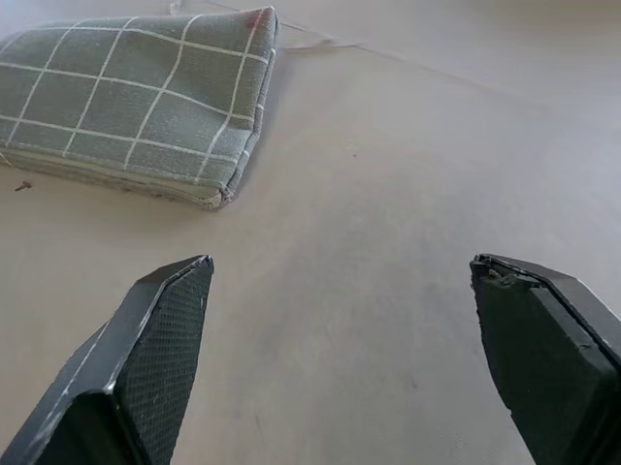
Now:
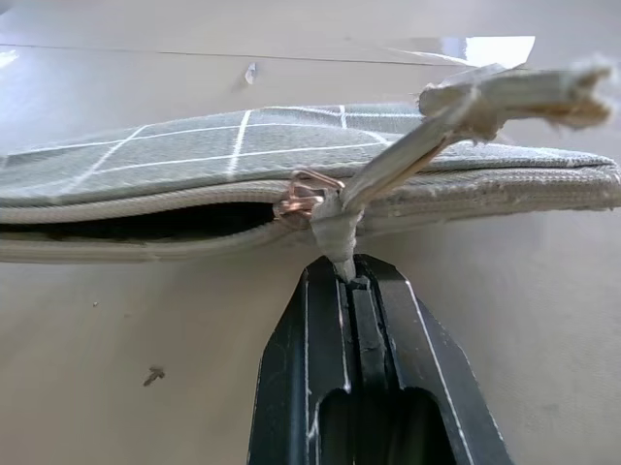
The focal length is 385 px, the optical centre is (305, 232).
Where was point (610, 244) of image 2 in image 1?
[334, 164]
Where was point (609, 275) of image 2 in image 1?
[322, 179]
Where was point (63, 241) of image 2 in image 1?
out of view
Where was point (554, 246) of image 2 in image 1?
[303, 160]
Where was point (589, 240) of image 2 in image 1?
[324, 160]
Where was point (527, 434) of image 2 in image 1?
[227, 243]
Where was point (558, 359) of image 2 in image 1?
[266, 214]
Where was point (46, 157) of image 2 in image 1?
out of view
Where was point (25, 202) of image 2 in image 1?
out of view
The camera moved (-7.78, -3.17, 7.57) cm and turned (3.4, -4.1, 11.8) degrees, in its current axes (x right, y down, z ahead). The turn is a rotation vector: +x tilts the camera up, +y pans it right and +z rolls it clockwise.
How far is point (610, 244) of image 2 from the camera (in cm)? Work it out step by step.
In image 1: (334, 164)
Lens distortion: small
Without the rotation = (334, 164) rotated by (-3.4, 4.1, -11.8) degrees = (349, 180)
Disparity in x = 349 - 610 = -261 px
Pixels from centre = 349 - 305 = 44 px
Depth = (focal length · move right - pixels from centre · move ahead) / disparity = (385 · (-7.78) - 44 · 7.57) / (-261) = (-2995.3 - 333.08) / (-261) = -3328.38 / (-261) = 12.8 cm
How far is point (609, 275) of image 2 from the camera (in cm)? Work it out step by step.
In image 1: (322, 179)
Lens distortion: small
Without the rotation = (322, 179) rotated by (-3.4, 4.1, -11.8) degrees = (340, 197)
Disparity in x = 340 - 609 = -269 px
Pixels from centre = 340 - 305 = 35 px
Depth = (focal length · move right - pixels from centre · move ahead) / disparity = (385 · (-7.78) - 35 · 7.57) / (-269) = (-2995.3 - 264.95) / (-269) = -3260.25 / (-269) = 12.1 cm
